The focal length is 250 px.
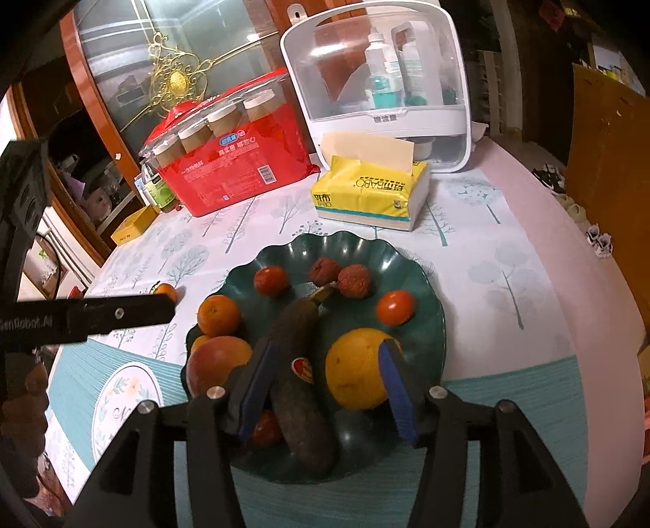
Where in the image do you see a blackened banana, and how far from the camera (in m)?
(300, 365), 0.168 m

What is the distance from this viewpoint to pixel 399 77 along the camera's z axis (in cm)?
26.8

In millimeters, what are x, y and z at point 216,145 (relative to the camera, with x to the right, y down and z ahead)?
(-188, -231, 353)

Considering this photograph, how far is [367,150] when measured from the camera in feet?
0.924

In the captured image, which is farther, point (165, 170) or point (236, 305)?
point (165, 170)

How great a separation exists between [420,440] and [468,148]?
1.248 ft

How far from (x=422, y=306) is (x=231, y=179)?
0.400m

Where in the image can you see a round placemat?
(121, 401)

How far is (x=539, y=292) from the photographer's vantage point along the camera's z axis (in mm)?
173

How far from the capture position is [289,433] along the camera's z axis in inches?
5.37

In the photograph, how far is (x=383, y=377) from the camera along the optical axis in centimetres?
10.7

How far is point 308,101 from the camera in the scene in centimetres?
30.2

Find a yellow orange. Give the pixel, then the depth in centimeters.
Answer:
(355, 367), 14.1 centimeters

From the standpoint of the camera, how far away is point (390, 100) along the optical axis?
0.882ft

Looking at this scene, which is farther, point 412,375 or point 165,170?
point 165,170

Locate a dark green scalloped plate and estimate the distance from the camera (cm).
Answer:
[427,284], 19.1 cm

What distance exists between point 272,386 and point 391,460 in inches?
3.96

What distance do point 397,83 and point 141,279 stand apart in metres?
0.566

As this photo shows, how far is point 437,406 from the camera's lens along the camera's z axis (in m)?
0.069

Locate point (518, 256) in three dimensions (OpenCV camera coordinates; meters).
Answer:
(0.206, -0.025, 0.205)

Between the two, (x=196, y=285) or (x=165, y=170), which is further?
(x=165, y=170)
